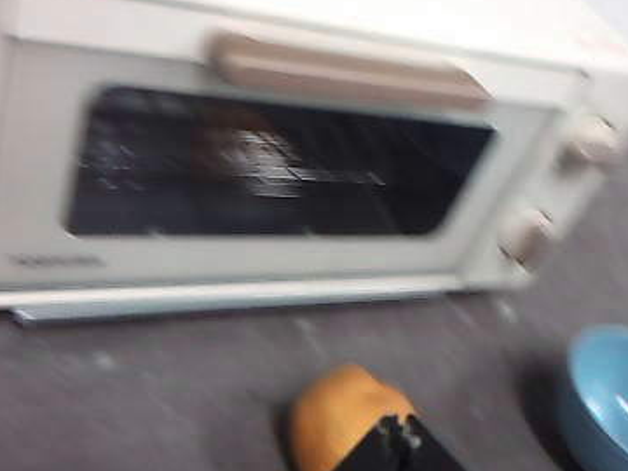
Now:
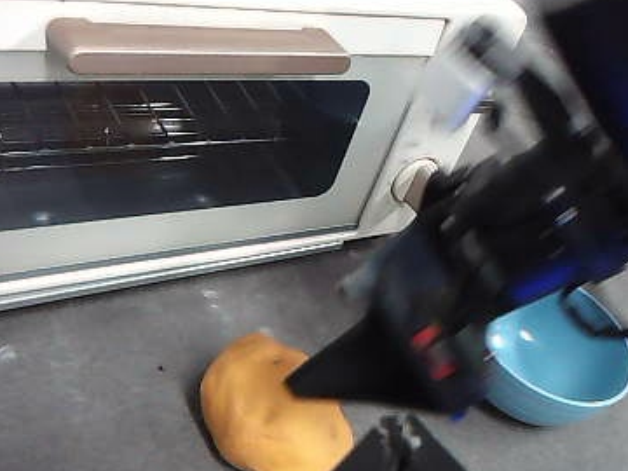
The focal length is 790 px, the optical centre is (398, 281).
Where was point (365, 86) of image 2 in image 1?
[488, 131]
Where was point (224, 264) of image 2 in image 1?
[322, 297]
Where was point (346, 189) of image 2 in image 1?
[451, 232]
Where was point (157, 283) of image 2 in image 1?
[258, 309]
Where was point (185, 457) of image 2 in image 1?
out of view
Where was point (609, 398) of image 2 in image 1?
out of view
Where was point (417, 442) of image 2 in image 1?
on the gripper
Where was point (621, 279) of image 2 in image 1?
out of view
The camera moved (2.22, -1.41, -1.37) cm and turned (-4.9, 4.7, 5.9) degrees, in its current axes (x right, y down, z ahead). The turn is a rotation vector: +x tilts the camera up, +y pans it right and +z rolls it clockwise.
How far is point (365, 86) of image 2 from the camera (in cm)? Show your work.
In image 1: (488, 131)
Lens distortion: small
Without the rotation = (488, 131) rotated by (4.9, -4.7, -5.9) degrees = (404, 55)
Shift in x = 404 - 365 = 39 px
Pixels from centre = 404 - 398 = 6 px
Depth = (focal length * move right - pixels from centre * move ahead) / shift = (790 * 2.22 - 6 * (-1.37)) / 39 = (1753.8 - (-8.22)) / 39 = 1762.02 / 39 = 45.2 cm
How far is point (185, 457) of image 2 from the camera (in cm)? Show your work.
In image 1: out of view, so can't triangulate
Depth ~ 41.9 cm
